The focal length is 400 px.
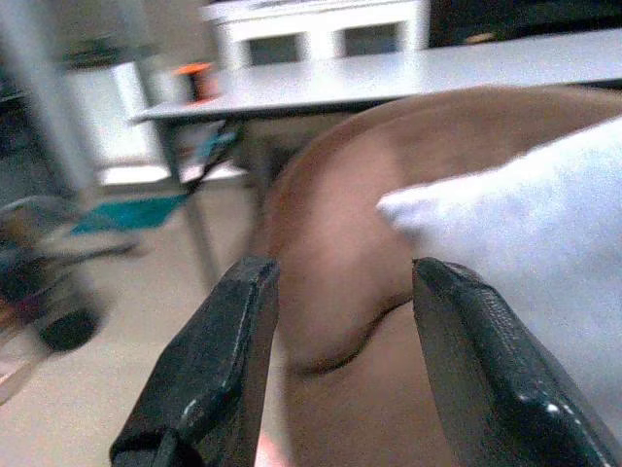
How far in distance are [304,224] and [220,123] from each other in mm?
542

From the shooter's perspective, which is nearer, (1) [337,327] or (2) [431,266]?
(2) [431,266]

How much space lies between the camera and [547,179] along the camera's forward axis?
0.240 m

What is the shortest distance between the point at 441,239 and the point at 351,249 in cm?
37.3

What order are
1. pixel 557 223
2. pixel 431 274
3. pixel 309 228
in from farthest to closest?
1. pixel 309 228
2. pixel 557 223
3. pixel 431 274

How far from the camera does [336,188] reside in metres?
0.647

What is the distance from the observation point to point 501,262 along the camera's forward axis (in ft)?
0.817

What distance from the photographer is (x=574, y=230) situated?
231 millimetres

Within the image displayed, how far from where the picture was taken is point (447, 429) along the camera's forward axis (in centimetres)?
7.6

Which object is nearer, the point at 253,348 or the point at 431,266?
the point at 253,348

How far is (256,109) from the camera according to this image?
880 mm

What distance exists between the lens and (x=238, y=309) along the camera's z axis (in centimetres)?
7.1

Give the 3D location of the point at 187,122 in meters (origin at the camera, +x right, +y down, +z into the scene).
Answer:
(-0.302, -0.265, 0.917)

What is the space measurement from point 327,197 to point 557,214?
42.1 centimetres

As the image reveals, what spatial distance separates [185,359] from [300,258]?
20.40 inches

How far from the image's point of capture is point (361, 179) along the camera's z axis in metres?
0.673

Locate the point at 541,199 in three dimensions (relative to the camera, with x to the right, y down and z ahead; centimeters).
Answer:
(13.7, -2.2, 23.9)

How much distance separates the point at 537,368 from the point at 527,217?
20.8 cm

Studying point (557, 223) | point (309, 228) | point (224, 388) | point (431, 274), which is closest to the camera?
point (224, 388)

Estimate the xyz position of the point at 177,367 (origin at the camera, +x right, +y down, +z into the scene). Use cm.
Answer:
(-2.2, 2.1, 6.1)

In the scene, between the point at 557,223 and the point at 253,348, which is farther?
the point at 557,223

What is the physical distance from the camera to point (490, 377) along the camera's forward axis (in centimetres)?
6.0

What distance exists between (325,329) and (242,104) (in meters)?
0.563
